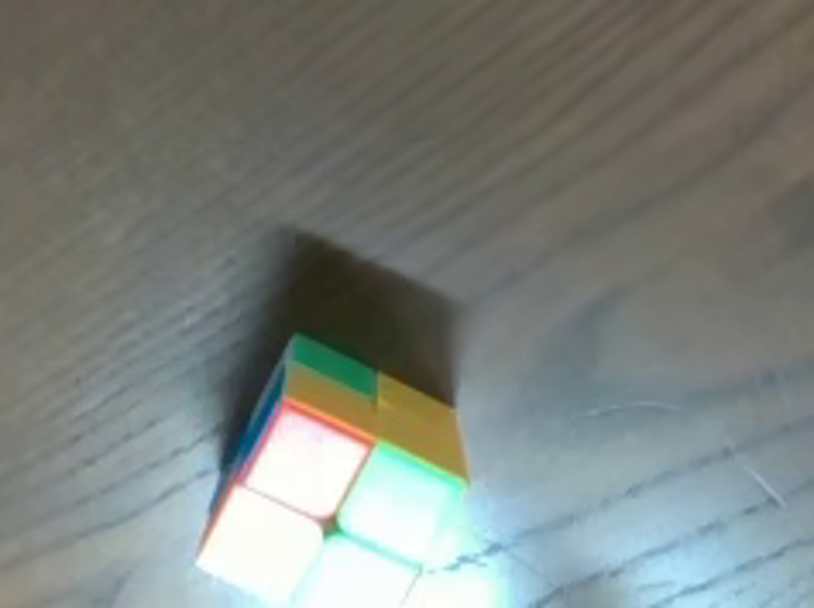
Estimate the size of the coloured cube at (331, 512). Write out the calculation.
Physical size ~ 6.1 cm
Edges: (291, 597), (394, 383)
Size in pixels = sqrt((394 - 291)**2 + (597 - 383)**2) = 237 px
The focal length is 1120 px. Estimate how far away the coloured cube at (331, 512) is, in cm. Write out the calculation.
Depth = focal length * physical size / size in pixels = 1120 * 6.1 / 237 = 28.8 cm
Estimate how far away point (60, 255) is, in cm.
30.4
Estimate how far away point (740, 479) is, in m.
0.31
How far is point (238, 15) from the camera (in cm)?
28.4
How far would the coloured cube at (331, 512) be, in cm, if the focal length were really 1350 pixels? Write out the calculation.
Depth = focal length * physical size / size in pixels = 1350 * 6.1 / 237 = 34.7 cm
